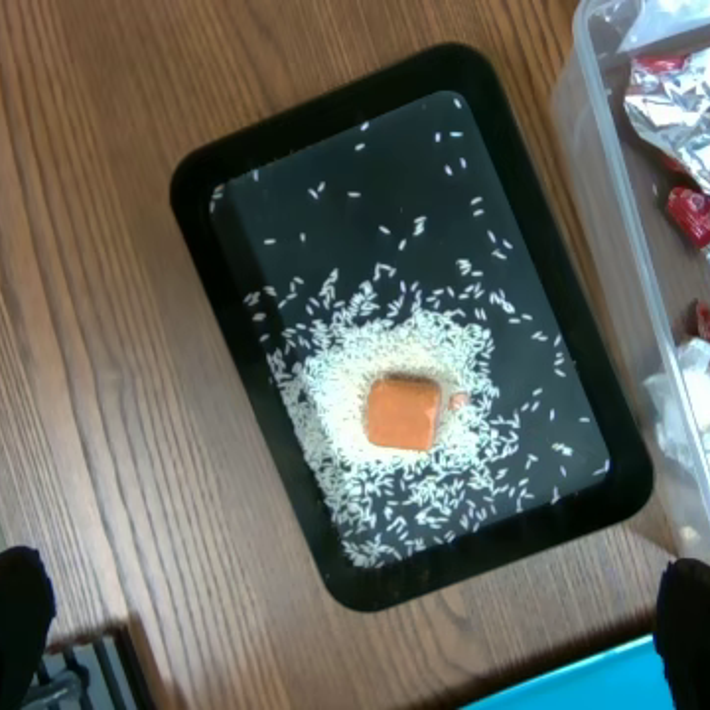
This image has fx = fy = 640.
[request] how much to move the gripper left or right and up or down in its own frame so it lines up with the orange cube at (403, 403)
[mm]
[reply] Shift 27 millimeters right and 107 millimeters down.
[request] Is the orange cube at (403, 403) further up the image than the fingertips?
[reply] Yes.
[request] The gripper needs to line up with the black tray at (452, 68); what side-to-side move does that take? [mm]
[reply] About 56 millimeters right, I think.
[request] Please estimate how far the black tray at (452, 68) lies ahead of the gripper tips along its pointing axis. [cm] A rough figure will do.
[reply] 33 centimeters.
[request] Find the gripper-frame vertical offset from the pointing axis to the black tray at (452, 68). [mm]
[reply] Go 60 millimeters up.
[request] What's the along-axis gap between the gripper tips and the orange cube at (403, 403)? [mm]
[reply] It's 237 millimeters.
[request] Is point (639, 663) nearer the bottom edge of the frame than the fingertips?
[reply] Yes.
